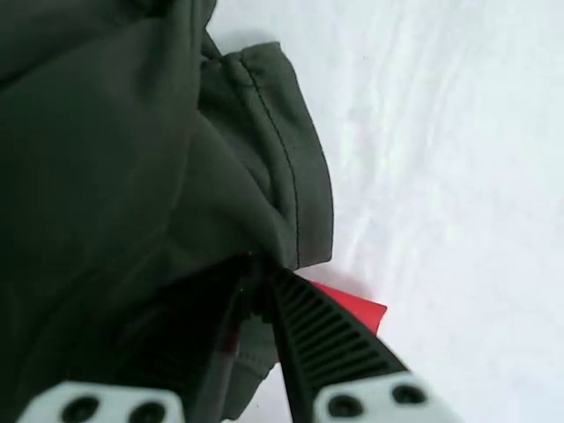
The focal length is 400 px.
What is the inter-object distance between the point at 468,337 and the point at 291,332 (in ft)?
0.393

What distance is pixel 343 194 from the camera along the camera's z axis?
0.502 ft

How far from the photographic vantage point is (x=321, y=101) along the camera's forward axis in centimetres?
14.0

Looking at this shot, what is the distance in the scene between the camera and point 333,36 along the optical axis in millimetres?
132

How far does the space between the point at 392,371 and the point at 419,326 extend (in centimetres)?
10.4

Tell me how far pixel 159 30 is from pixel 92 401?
0.342ft

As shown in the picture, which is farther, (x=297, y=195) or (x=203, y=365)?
(x=297, y=195)

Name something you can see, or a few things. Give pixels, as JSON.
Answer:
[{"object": "red shirt", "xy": [352, 311]}, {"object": "dark shirt", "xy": [132, 159]}]

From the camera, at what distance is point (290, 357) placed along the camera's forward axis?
0.090m

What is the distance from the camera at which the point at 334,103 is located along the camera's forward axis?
140 mm

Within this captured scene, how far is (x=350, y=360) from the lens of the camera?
0.282 ft

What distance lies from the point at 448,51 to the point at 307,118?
52 mm

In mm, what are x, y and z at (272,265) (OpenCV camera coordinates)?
(-3, 18, 133)

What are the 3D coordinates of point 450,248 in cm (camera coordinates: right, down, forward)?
(6.9, 1.4, 16.2)

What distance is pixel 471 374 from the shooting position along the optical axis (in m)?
0.188

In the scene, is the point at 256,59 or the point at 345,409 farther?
the point at 256,59

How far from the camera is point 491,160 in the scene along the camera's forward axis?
0.149 meters

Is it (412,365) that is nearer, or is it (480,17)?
(480,17)
